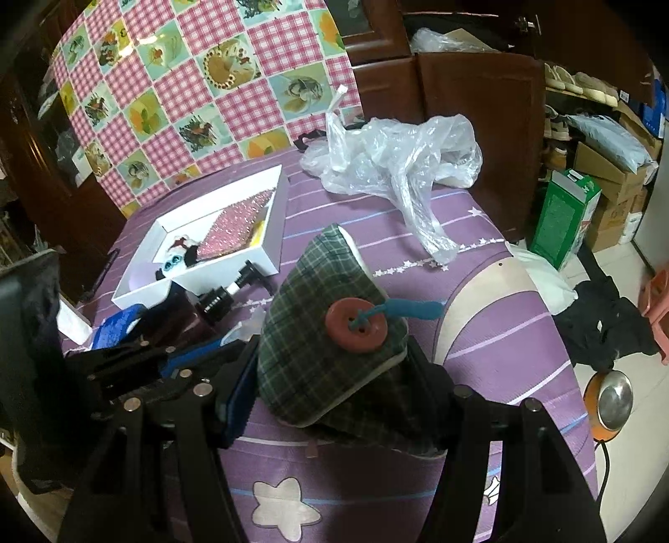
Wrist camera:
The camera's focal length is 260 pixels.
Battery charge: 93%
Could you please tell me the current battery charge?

The battery charge is 93%.

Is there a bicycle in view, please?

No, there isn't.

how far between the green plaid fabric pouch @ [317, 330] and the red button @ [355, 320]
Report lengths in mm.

16

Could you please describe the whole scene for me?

A black gripper reaches over a table with a purple patterned cover, near a dark green plaid fabric item that has a large red button. A white open box holding a pink glittery item and a crumpled translucent plastic bag are also on the table, beside a pink checked cloth with pictures on it. Around the table are dark wooden cabinets, shoes on a shelf, cardboard boxes and a pale tiled floor.

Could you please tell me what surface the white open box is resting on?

A table with a purple patterned cover.

